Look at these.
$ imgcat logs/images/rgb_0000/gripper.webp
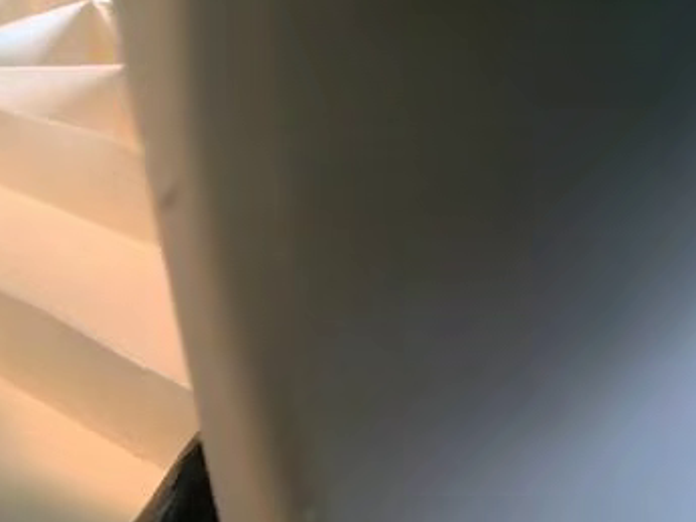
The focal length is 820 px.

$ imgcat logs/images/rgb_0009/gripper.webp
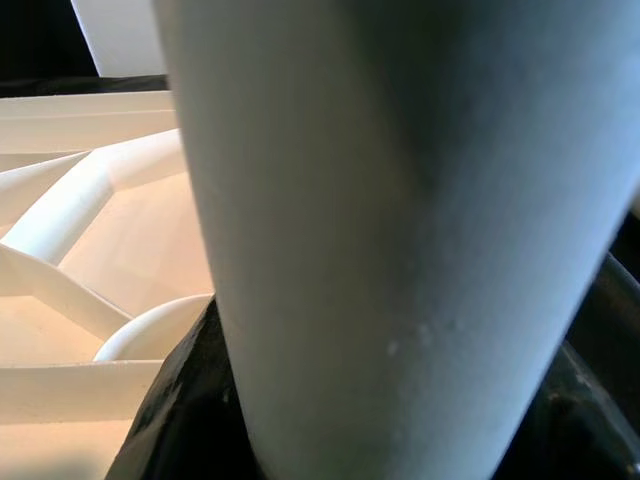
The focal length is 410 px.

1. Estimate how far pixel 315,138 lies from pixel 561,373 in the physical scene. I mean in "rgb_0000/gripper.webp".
21 mm.
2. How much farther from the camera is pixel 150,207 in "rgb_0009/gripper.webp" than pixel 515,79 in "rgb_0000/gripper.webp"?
187 mm.
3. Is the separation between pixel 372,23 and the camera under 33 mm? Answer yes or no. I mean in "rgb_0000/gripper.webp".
No.
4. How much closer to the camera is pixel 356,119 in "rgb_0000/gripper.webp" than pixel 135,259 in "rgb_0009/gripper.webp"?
151 mm.
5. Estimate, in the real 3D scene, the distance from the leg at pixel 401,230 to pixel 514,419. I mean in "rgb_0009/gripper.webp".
37 mm.
